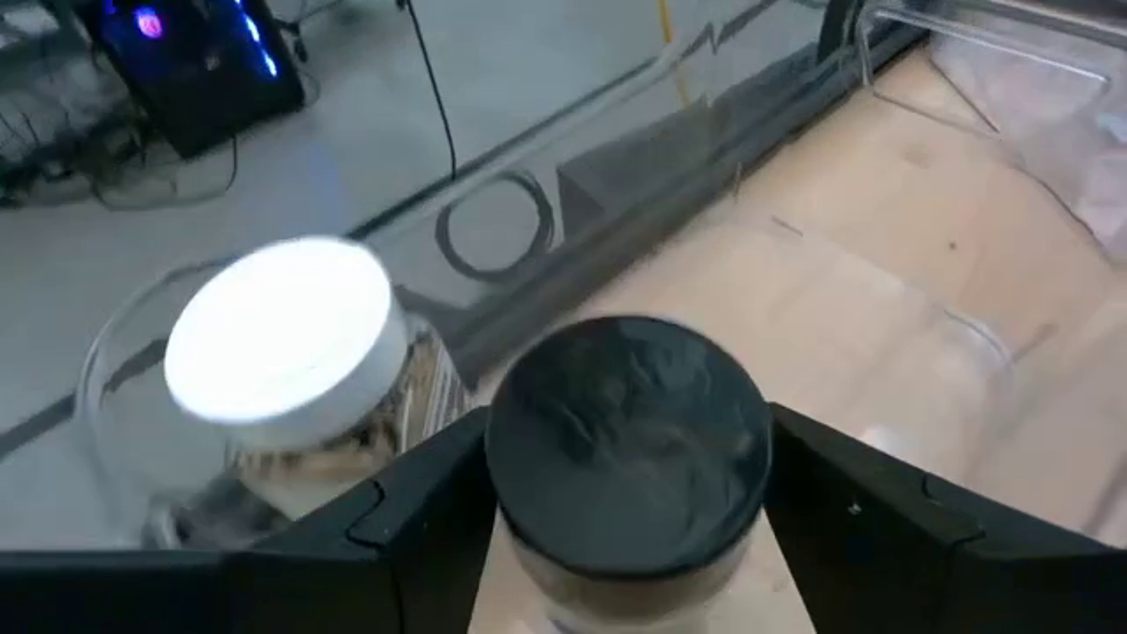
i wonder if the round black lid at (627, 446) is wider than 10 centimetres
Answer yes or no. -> No
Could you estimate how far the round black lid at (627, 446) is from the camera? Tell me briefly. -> 8.1 centimetres.
